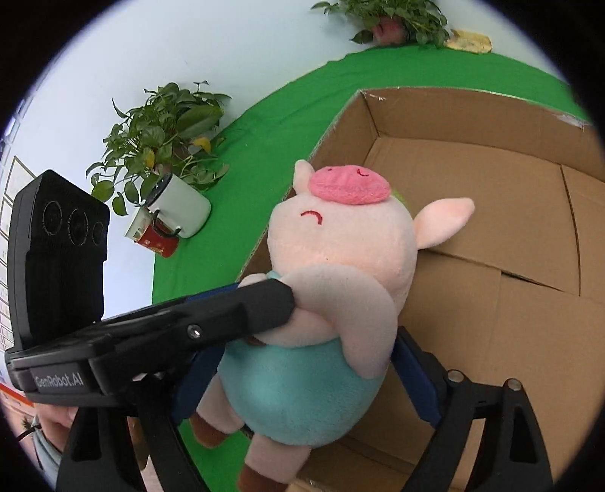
true distance the white pot seen at <182, 207> to pixel <420, 197> (meters): 0.354
more remote of the box seen at <473, 114> and the red can seen at <159, 242>: red can
viewer distance to the pig seen at <340, 246> (meters): 0.097
3D dist the pig seen at <340, 246> to the red can seen at <159, 242> (meters): 0.402
depth of the white pot seen at <182, 207> (meters): 0.346
depth order pixel <457, 335> vs pixel <353, 229> - farther: pixel <457, 335>
